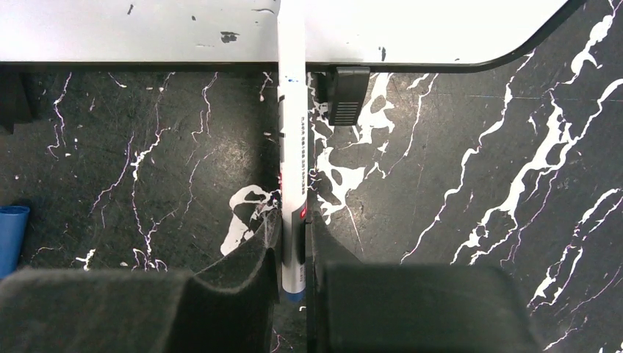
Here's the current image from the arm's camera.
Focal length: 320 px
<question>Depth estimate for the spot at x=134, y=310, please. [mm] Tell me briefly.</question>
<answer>31 millimetres from the camera.</answer>
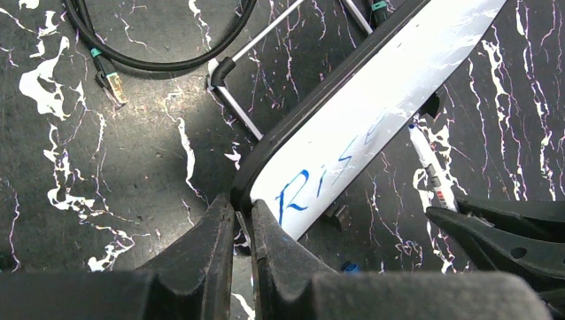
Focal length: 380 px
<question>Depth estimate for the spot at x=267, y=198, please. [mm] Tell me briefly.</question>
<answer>151 millimetres from the camera.</answer>
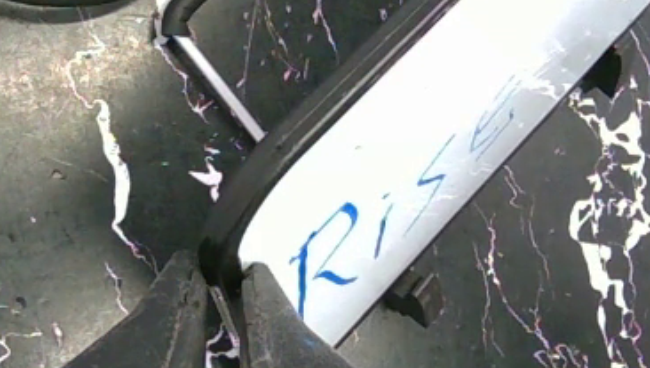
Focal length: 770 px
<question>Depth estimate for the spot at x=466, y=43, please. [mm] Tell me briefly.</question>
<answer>159 millimetres from the camera.</answer>
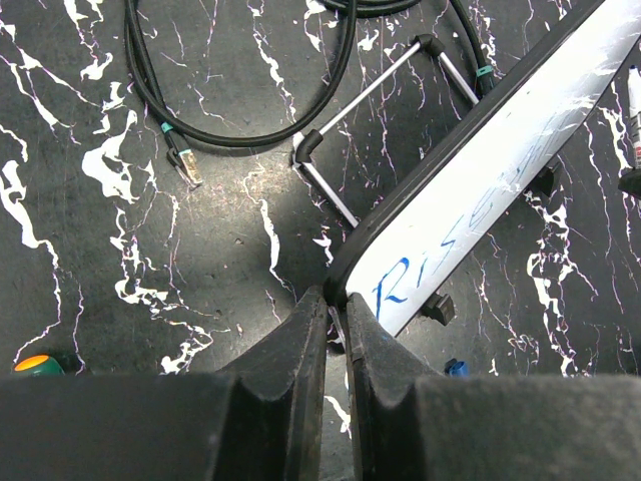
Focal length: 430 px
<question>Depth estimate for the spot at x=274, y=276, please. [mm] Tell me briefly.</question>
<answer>308 millimetres from the camera.</answer>
